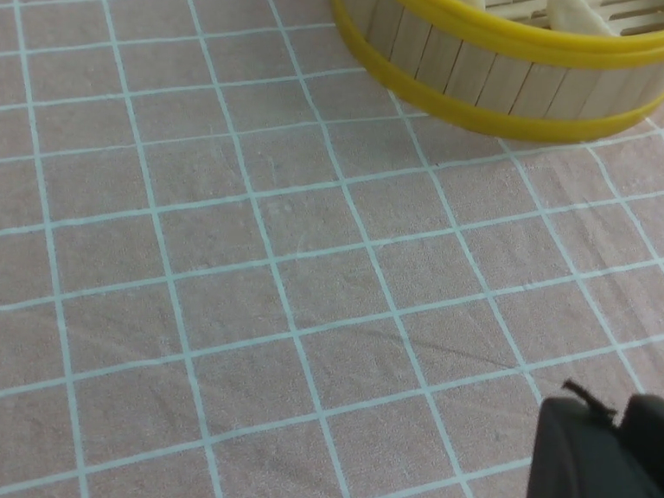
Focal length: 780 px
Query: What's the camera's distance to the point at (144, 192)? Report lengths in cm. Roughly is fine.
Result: It's 38 cm away.
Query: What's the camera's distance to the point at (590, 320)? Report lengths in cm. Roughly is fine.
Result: It's 38 cm away.
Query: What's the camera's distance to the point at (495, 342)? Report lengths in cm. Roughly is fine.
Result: It's 37 cm away.
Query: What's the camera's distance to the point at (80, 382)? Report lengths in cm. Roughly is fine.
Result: It's 32 cm away.
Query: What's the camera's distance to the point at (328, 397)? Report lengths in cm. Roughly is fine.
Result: It's 33 cm away.
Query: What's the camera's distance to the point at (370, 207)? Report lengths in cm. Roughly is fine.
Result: It's 40 cm away.
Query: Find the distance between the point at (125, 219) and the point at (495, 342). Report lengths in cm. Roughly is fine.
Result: Straight line: 18 cm.
